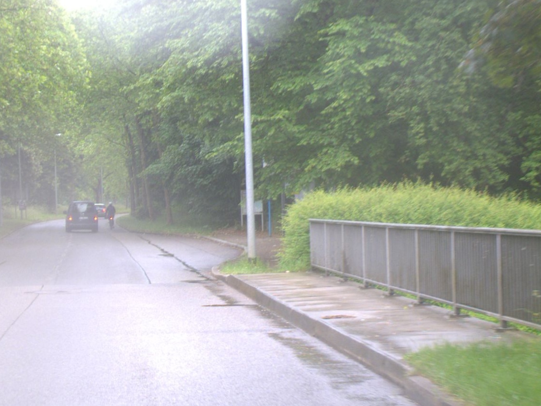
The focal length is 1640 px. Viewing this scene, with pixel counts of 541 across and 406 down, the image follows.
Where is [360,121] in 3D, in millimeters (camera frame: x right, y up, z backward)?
(2007, 1812, -36624)

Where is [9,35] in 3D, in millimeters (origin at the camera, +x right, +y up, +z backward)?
(-8092, 5184, -50833)

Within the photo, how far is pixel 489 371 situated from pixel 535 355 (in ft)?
6.02

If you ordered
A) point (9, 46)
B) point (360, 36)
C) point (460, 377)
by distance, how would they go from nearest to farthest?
point (460, 377) → point (360, 36) → point (9, 46)

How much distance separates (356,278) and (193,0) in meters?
18.6

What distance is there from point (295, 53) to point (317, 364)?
24.5 m

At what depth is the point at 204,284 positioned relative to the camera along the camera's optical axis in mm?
30839

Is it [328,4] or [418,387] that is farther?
[328,4]

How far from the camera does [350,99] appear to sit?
3583 centimetres

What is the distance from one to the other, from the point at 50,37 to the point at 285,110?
1560 cm

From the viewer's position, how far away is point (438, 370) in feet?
42.6

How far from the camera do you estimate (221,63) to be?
38.7 m

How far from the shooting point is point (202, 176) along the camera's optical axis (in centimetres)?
7972

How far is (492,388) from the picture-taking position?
11.3m

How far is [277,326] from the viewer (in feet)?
66.2

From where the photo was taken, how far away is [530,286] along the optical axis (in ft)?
51.6

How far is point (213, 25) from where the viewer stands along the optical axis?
3976 cm

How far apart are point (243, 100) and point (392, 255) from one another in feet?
51.1

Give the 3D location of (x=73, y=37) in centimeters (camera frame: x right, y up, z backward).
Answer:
(-709, 592, -5880)

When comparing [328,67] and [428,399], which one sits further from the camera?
[328,67]

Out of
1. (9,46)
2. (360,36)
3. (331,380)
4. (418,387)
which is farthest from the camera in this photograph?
(9,46)

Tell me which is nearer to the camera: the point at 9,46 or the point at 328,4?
the point at 328,4

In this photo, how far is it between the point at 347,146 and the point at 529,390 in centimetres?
2615
